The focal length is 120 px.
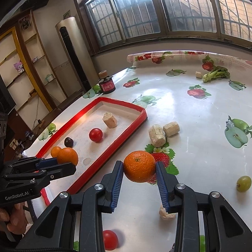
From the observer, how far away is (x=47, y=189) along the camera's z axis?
208 mm

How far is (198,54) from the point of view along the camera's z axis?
1.199ft

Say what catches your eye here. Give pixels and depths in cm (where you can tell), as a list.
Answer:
- tray [115, 148]: 22.6 cm
- green grape [243, 183]
- red tomato [110, 239]

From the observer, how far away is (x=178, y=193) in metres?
0.068

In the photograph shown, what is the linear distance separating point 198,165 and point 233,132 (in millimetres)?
118

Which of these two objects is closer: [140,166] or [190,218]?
[190,218]

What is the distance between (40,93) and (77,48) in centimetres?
94.7

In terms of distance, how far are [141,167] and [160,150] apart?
108 millimetres

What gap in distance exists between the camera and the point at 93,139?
26.4 centimetres

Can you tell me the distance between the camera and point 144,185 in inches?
6.72

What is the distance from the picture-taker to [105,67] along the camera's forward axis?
6.193 ft

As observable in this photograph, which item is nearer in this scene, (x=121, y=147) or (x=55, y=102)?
(x=121, y=147)

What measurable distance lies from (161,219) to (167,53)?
0.577 m

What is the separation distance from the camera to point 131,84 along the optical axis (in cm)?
46.4

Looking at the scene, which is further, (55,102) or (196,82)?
(55,102)

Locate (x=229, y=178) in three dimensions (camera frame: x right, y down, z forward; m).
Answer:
(0.162, 0.082, 0.120)

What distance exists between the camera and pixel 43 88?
62.24 inches

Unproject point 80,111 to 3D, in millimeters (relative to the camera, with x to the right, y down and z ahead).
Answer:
(-147, -46, 365)
